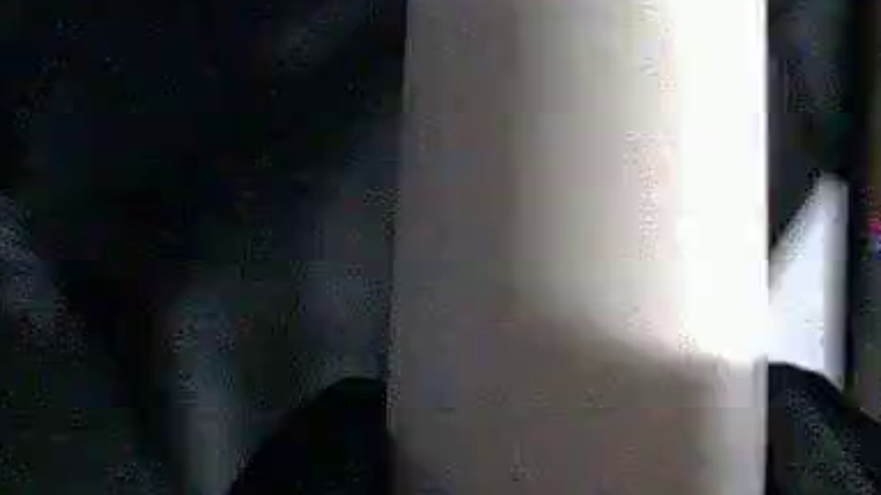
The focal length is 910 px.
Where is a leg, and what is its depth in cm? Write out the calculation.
Pixel: (585, 240)
Edge pixels: (394, 333), (764, 334)
Size in pixels = sqrt((764 - 394)**2 + (334 - 333)**2) = 370 px
Real size ~ 3.7 cm
Distance from the camera = focal length * real size / size in pixels = 910 * 3.7 / 370 = 9.1 cm
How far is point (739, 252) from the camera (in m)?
0.09
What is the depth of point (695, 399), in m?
0.08
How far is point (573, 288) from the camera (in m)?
0.08
